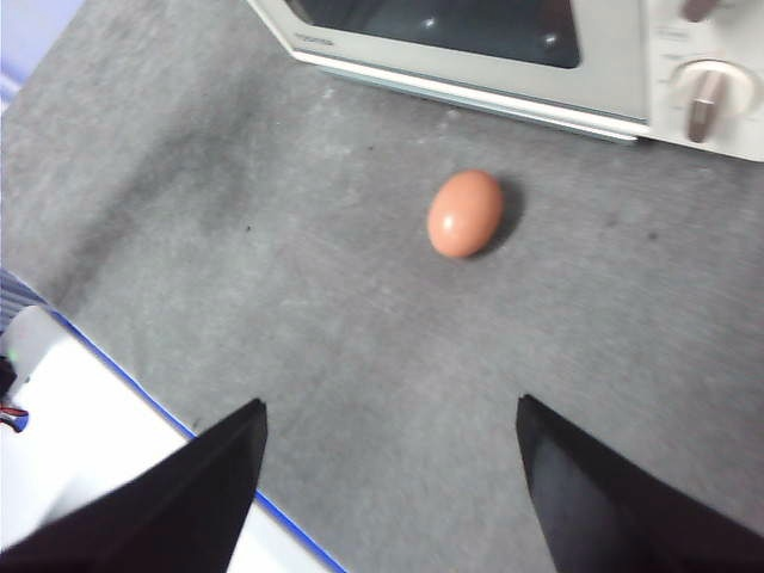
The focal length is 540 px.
- how far is the hand from the egg at 468,205 at the finger tips
I need it in centimetres.
- Something like 22.5cm.
